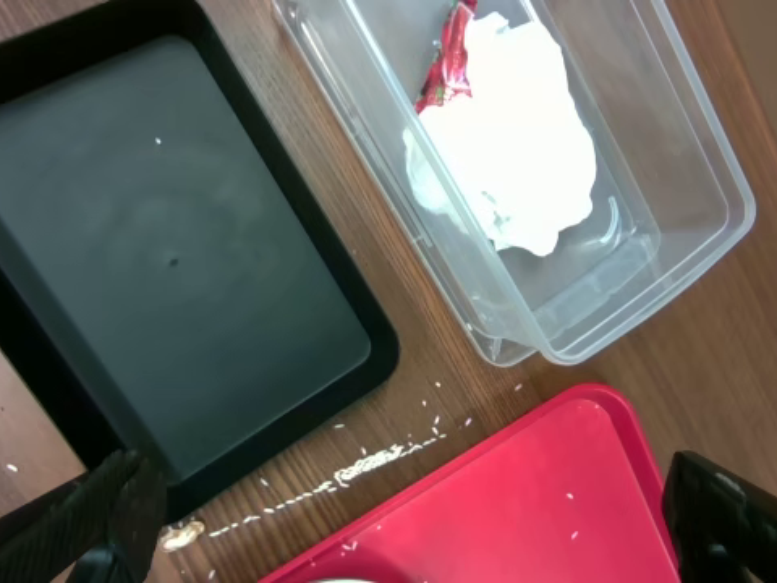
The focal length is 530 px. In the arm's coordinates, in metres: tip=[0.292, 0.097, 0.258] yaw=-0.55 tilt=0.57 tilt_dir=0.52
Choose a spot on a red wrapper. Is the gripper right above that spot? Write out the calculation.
Red wrapper: pixel (447, 83)
Going straight down, the gripper lands at: (291, 357)
Gap right in the image ~ 0.099 m
Gap up in the image ~ 0.189 m
Image right, in the arm's axes = (cos(yaw), sin(yaw)) = (cos(-0.55), sin(-0.55)) = (0.853, -0.523)
Image up, in the arm's axes = (-sin(yaw), cos(yaw)) = (0.523, 0.853)
Move = gap right * image right + gap up * image up = 0.099 * (0.853, -0.523) + 0.189 * (0.523, 0.853) = (0.183, 0.109) m
Target = tip + move = (0.292, 0.097) + (0.183, 0.109) = (0.475, 0.206) m
Distance to move = sqrt(0.183**2 + 0.109**2) = 0.213 m
Lined up (within 0.02 m)? 0.213 >= 0.02, so no
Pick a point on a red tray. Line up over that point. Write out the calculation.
Red tray: pixel (536, 510)
Going straight down, the gripper lands at: (291, 357)
Gap right in the image ~ 0.187 m
Gap up in the image ~ -0.121 m
Image right, in the arm's axes = (cos(yaw), sin(yaw)) = (cos(-0.55), sin(-0.55)) = (0.853, -0.523)
Image up, in the arm's axes = (-sin(yaw), cos(yaw)) = (0.523, 0.853)
Move = gap right * image right + gap up * image up = 0.187 * (0.853, -0.523) + (-0.121) * (0.523, 0.853) = (0.096, -0.201) m
Target = tip + move = (0.292, 0.097) + (0.096, -0.201) = (0.388, -0.104) m
Distance to move = sqrt(0.096**2 + (-0.201)**2) = 0.223 m
Lined up before moving (within 0.02 m)? 0.223 >= 0.02, so no
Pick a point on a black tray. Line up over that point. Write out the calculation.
Black tray: pixel (106, 201)
Going straight down, the gripper lands at: (291, 357)
Gap right in the image ~ -0.114 m
Gap up in the image ~ 0.096 m
Image right, in the arm's axes = (cos(yaw), sin(yaw)) = (cos(-0.55), sin(-0.55)) = (0.853, -0.523)
Image up, in the arm's axes = (-sin(yaw), cos(yaw)) = (0.523, 0.853)
Move = gap right * image right + gap up * image up = -0.114 * (0.853, -0.523) + 0.096 * (0.523, 0.853) = (-0.047, 0.142) m
Target = tip + move = (0.292, 0.097) + (-0.047, 0.142) = (0.245, 0.239) m
Distance to move = sqrt((-0.047)**2 + 0.142**2) = 0.150 m
Lined up before moving (within 0.02 m)? 0.150 >= 0.02, so no
